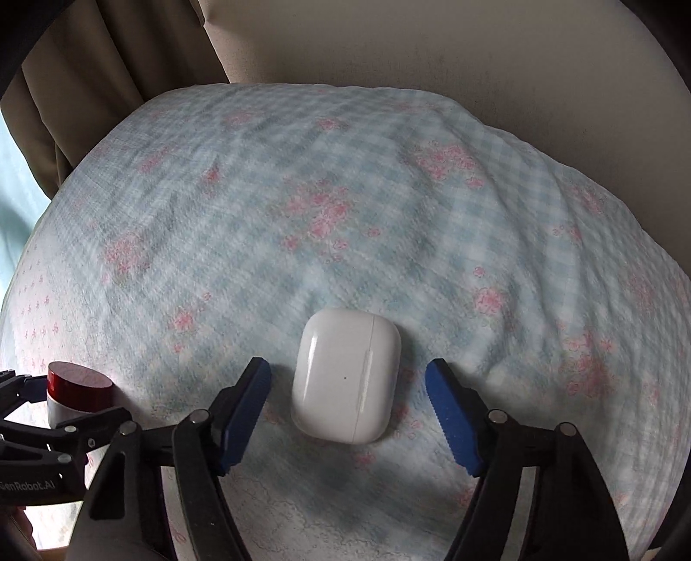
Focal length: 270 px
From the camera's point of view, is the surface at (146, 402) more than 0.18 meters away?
No.
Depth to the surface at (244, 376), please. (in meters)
0.093 meters.
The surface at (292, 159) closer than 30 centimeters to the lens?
Yes.
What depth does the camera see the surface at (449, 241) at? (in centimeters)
12.6 centimeters.
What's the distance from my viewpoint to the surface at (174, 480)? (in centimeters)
9.2 centimeters.
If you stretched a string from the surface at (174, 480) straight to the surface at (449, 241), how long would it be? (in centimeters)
19.5 centimeters.
